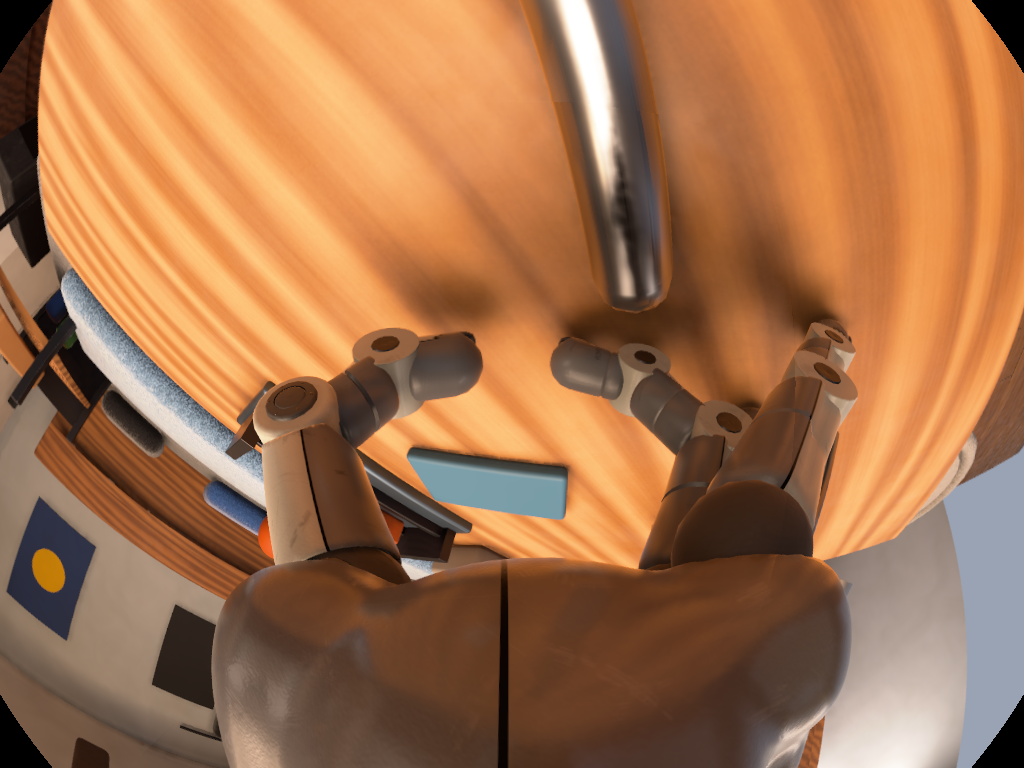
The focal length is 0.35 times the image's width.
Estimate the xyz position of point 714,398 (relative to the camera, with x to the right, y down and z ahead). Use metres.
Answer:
(0.104, 0.007, 0.165)

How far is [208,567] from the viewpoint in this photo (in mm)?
1358

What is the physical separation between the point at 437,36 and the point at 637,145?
0.073 meters

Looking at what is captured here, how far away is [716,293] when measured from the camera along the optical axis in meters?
0.123

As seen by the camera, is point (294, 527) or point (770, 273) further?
point (770, 273)

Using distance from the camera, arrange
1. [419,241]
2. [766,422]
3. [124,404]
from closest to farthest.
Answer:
1. [766,422]
2. [419,241]
3. [124,404]

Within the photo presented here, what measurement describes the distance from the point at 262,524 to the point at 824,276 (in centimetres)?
169.5

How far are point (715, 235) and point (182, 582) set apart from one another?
9.123 ft

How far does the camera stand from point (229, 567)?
1398mm

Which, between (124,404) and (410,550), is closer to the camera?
(410,550)

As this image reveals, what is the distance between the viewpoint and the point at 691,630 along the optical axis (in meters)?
0.026

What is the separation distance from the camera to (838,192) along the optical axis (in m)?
0.077

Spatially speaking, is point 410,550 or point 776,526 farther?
point 410,550

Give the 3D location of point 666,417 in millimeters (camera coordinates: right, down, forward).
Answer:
(52, 11, 113)

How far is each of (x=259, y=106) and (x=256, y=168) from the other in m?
0.030

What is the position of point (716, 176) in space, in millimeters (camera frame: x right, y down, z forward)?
(67, -68, 91)

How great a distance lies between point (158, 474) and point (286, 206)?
7.492 ft

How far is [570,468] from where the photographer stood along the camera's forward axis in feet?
0.795

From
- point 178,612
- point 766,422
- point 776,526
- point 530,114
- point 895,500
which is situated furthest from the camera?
point 178,612

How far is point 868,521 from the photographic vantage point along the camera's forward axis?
243 mm

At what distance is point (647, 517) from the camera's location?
11.23 inches

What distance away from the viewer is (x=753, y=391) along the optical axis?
15.5 centimetres

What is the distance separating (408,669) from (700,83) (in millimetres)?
138
